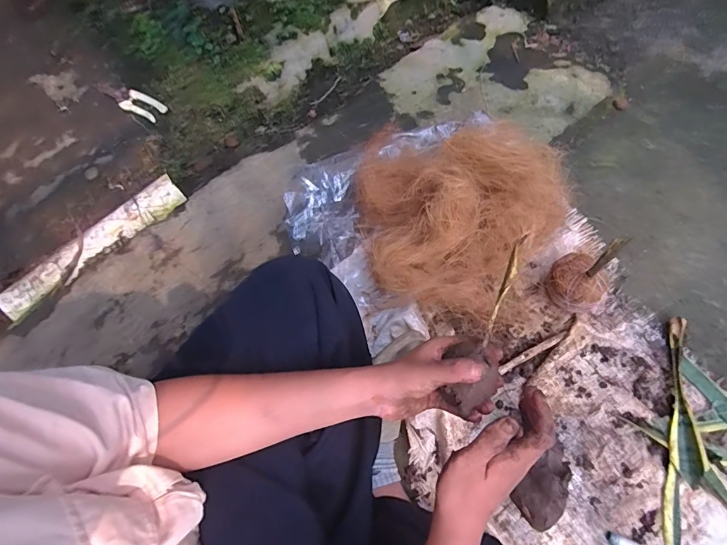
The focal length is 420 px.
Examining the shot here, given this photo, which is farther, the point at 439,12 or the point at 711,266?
the point at 439,12

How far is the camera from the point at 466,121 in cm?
80.2

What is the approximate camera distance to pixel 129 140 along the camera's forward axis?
2.890ft

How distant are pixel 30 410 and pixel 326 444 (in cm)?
28.7

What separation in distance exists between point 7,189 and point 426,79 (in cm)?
86.9

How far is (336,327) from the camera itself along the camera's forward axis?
501mm

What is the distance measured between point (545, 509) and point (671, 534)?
22.1cm

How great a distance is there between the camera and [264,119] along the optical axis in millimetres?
988

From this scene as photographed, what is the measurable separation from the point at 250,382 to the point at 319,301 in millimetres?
134

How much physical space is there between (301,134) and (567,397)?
27.45 inches

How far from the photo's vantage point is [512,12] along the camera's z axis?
0.972 metres

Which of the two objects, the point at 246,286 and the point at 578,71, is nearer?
the point at 246,286

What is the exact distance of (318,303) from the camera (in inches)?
20.16

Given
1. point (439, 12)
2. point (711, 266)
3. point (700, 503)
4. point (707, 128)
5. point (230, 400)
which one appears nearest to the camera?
point (230, 400)

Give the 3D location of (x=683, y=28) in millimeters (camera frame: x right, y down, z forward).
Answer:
(722, -551, 923)

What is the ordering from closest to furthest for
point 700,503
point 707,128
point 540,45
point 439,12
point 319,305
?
1. point 319,305
2. point 700,503
3. point 707,128
4. point 540,45
5. point 439,12

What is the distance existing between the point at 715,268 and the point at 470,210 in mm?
477

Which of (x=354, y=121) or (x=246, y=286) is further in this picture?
(x=354, y=121)

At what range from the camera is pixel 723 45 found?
2.932 feet

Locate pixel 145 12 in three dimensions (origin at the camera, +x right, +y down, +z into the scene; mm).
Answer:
(-500, -599, 997)

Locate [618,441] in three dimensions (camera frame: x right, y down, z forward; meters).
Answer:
(0.387, 0.256, 0.624)

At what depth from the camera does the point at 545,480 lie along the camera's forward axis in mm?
544

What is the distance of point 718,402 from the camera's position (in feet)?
2.048
